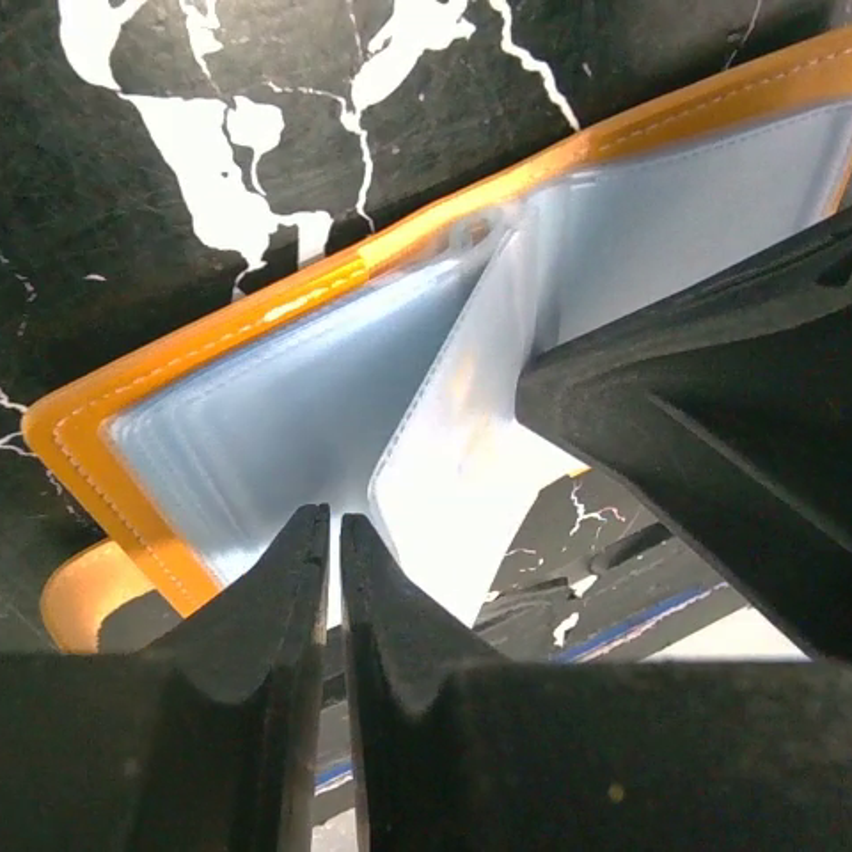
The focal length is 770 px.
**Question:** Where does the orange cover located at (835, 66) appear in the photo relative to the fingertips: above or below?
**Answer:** Above.

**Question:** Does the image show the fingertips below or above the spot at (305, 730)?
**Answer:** Above.

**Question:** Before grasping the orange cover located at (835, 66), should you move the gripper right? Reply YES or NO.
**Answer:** YES.

